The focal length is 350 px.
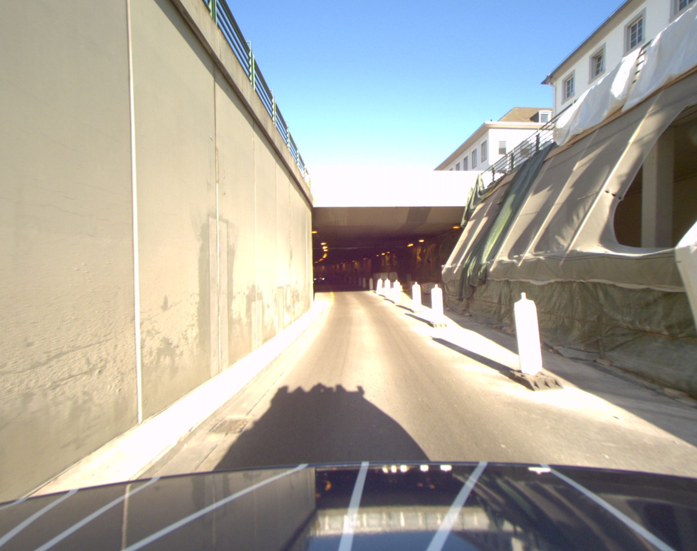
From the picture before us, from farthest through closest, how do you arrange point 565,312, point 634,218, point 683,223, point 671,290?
point 634,218 → point 683,223 → point 565,312 → point 671,290

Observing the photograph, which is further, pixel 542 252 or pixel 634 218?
pixel 634 218

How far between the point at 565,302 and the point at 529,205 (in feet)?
14.1

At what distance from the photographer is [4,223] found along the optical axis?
2428mm

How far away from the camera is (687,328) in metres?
4.05

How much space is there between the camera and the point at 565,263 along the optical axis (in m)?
6.52

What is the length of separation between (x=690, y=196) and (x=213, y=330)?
50.5 ft

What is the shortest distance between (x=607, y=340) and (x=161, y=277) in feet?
22.2

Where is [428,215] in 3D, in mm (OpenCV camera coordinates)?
(4268, -3148, 18248)

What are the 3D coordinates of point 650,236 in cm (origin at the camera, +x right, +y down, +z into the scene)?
(682, -89, 753)

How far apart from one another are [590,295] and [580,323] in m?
0.57

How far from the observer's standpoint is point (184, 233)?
4711 millimetres

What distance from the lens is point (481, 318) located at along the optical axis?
1176cm

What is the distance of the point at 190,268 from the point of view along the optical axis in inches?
189

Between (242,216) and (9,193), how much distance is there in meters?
4.46

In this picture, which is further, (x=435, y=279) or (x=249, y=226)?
(x=435, y=279)

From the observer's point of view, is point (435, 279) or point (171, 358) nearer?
point (171, 358)

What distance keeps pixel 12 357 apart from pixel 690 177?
1702cm

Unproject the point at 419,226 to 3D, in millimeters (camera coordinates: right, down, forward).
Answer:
(4249, -2843, 20414)

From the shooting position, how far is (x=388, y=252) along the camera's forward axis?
49827 mm

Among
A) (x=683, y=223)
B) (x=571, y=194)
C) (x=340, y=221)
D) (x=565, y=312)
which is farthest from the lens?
(x=340, y=221)

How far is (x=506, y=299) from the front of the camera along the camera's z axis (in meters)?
9.61

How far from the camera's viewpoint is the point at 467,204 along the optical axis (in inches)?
685
